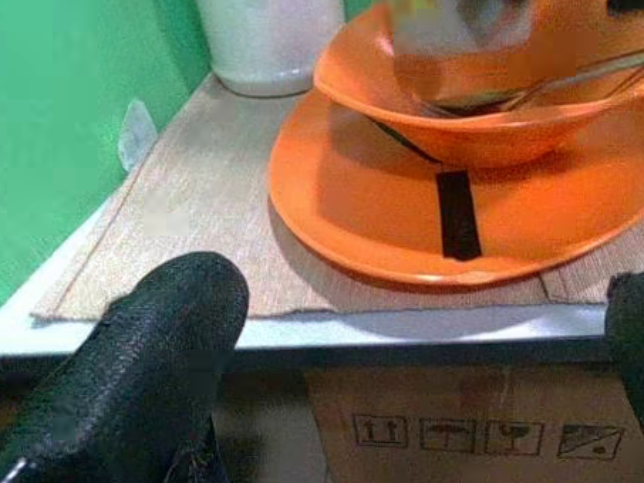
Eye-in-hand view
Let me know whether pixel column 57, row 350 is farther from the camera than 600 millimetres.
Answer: Nope
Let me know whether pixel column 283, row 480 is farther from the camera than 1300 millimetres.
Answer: Nope
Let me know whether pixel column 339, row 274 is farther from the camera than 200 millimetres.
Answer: Yep
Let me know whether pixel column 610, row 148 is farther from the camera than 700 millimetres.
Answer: Nope
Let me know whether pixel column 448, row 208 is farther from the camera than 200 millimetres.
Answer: Yep
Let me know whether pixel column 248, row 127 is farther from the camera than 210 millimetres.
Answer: Yep
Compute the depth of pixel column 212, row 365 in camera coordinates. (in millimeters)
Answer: 87 millimetres
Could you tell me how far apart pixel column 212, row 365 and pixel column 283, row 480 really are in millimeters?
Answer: 849 millimetres
